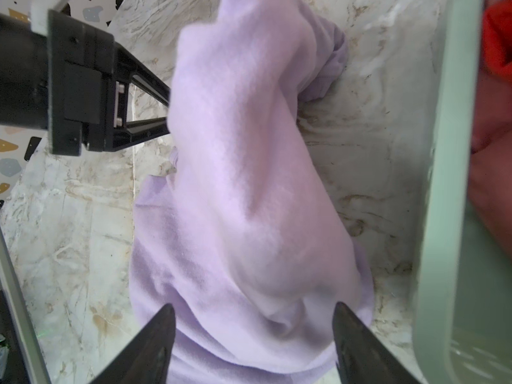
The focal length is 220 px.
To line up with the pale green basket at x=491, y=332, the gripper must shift right.
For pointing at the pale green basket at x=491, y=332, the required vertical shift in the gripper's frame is down.
